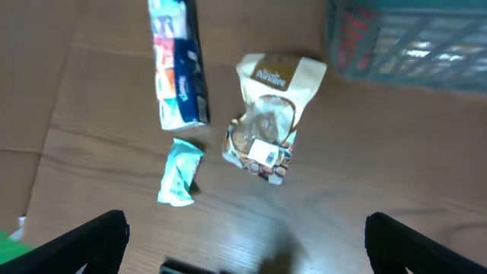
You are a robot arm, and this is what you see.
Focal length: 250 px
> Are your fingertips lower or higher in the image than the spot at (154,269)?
The fingertips are higher in the image.
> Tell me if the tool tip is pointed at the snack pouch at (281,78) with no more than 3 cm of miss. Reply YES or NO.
NO
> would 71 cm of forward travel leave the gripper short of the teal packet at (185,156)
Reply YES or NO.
NO
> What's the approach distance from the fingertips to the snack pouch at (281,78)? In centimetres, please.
About 34.0 cm.
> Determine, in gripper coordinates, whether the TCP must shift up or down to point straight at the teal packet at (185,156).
Go down.
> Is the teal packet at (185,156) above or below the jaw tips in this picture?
The teal packet at (185,156) appears above the jaw tips in the picture.
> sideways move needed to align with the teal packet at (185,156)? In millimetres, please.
Looks like 106 mm to the left.
